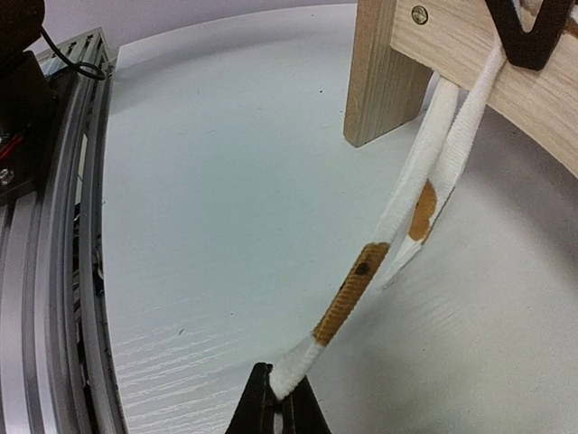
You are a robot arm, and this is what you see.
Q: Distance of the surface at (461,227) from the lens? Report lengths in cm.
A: approx. 16.3 cm
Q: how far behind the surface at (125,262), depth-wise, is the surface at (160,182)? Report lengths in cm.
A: approx. 3.4 cm
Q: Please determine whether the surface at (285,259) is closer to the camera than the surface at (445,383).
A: no
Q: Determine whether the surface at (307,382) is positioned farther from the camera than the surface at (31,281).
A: no
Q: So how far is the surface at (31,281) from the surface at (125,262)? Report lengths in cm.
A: approx. 6.2 cm
